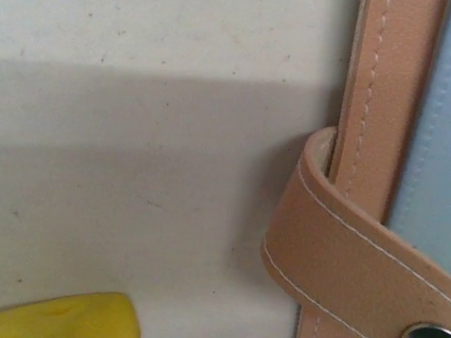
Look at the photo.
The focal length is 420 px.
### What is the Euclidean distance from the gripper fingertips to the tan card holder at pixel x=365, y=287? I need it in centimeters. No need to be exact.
4

